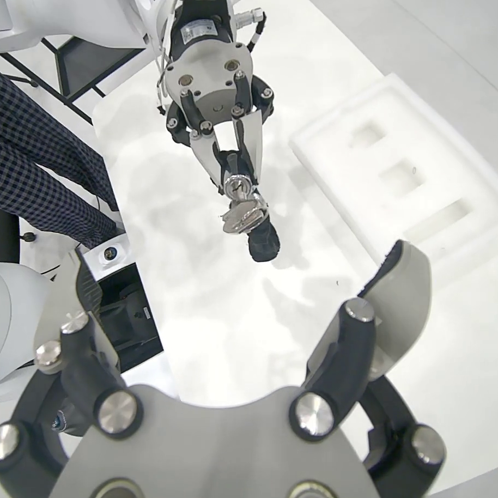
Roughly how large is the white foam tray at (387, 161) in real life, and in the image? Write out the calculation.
True size ≈ 30.6 cm
Edge pixels: (348, 100), (466, 256)
Apparent size = √((466 - 348)² + (256 - 100)²) = 196 px
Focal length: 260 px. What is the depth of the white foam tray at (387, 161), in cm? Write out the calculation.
Distance = focal length · true size / apparent size = 260 · 30.6 / 196 = 40.6 cm
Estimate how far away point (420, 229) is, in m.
0.375
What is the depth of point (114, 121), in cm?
65.9
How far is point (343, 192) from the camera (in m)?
0.417
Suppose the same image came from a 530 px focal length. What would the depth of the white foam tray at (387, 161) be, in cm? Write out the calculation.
Distance = focal length · true size / apparent size = 530 · 30.6 / 196 = 82.7 cm
